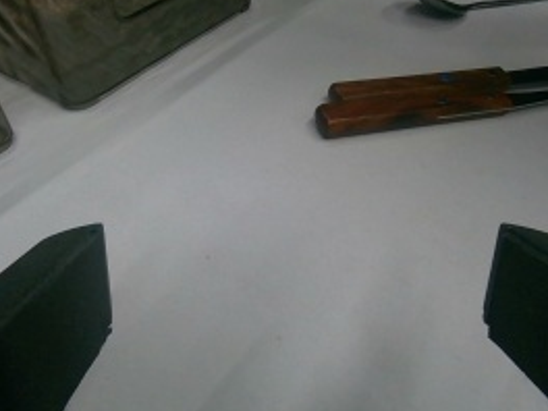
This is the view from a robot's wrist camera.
**Question:** How far from the camera would you say the spoon located at column 503, row 1 is?
A: 21.0 in
B: 12.6 in
**Answer:** B

**Question:** Need depth of the spot at column 154, row 30 from the camera.
A: 58.3 in
B: 31.4 in
C: 9.1 in
D: 16.9 in
**Answer:** C

**Question:** How far is the spot at column 171, row 395 from where the picture was taken?
A: 5.0 in
B: 2.5 in
**Answer:** A

